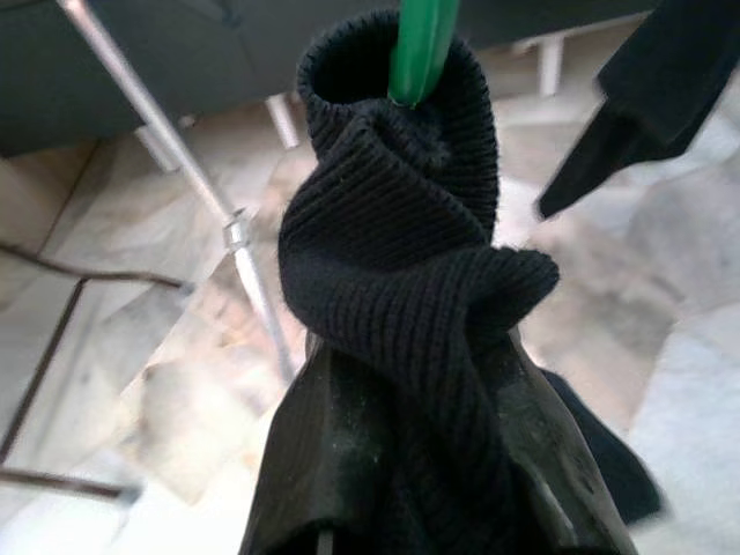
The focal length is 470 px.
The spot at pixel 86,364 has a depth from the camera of 102.2 centimetres.
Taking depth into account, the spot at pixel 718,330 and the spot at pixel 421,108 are 93.3 centimetres apart.
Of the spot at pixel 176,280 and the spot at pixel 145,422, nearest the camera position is the spot at pixel 145,422.
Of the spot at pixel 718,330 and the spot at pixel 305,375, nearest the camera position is the spot at pixel 305,375.
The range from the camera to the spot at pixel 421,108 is 7.6 centimetres.
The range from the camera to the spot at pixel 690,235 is 89.0 centimetres.
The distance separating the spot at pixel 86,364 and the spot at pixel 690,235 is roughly 127.7 centimetres.
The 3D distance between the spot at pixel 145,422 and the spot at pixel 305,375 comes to 98.6 centimetres.
